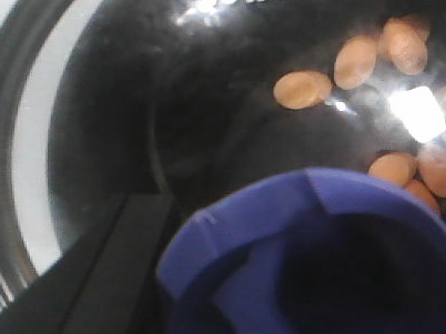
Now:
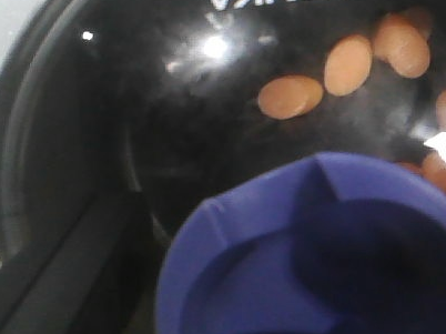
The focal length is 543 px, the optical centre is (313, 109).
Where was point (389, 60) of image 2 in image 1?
[392, 58]
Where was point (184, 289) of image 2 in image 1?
moved
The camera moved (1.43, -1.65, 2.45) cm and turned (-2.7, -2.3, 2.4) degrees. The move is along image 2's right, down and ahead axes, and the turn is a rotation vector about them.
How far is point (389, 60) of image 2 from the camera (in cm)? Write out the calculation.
Match in image 1: (392, 58)
Lens distortion: small
Corrected for the turn = (392, 58) rotated by (2.7, 2.3, -2.4) degrees = (412, 28)
Shift in y = 28 - 60 = -32 px
Pixels from centre = 28 - 109 = -81 px
Depth = (focal length × move down - pixels from centre × move ahead) / shift = (543 × (-1.65) - (-81) × 2.45) / (-32) = (-895.95 - (-198.45)) / (-32) = -697.5 / (-32) = 21.8 cm
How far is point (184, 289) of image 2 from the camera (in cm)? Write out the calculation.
Match in image 1: it moved, so can't triangulate
Depth ≈ 9.0 cm
